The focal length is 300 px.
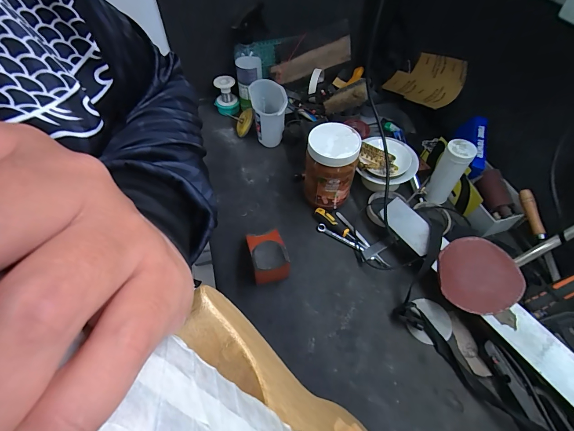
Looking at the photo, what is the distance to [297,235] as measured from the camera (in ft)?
1.938

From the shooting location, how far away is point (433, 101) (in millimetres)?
688

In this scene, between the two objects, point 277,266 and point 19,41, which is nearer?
point 19,41

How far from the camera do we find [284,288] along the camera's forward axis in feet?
1.725

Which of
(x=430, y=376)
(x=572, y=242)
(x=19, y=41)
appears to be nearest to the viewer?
(x=19, y=41)

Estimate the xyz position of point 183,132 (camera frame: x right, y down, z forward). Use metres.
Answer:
(-0.084, -0.067, 0.243)

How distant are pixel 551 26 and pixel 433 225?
33.3 centimetres

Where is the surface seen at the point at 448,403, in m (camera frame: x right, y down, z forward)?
(0.230, 0.268, 0.426)

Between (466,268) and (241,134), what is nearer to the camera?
(466,268)

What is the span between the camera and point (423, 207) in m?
0.632

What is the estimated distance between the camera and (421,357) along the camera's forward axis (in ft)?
1.523

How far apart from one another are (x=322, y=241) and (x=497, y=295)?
0.289 metres

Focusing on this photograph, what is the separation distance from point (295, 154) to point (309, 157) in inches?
7.41

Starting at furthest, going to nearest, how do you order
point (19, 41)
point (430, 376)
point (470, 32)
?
point (470, 32)
point (430, 376)
point (19, 41)

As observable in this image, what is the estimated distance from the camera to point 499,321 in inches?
17.24

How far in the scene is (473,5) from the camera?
58.2cm

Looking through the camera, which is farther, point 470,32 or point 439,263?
point 470,32

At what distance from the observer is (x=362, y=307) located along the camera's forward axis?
51.1 cm

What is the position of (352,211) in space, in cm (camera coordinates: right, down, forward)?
(13.7, -0.8, 63.0)

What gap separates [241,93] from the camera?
0.766 meters

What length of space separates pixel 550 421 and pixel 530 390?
0.122ft

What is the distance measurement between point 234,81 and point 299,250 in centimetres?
47.0

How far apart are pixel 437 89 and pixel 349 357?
0.615 meters
